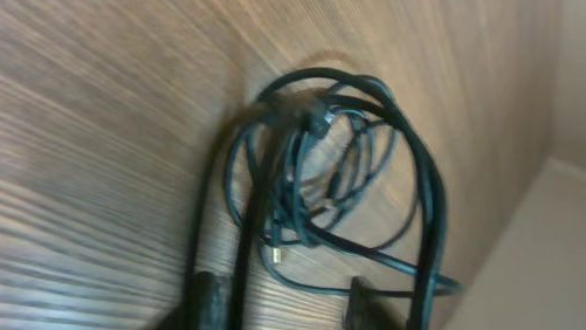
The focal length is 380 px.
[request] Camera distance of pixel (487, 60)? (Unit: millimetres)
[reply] 445 mm
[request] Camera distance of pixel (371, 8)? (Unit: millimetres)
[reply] 271 mm
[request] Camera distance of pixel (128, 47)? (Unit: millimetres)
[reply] 168 mm
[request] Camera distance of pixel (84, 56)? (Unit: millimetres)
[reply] 158 mm
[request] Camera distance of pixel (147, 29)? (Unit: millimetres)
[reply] 171 mm
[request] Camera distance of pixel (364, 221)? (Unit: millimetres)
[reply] 389 mm
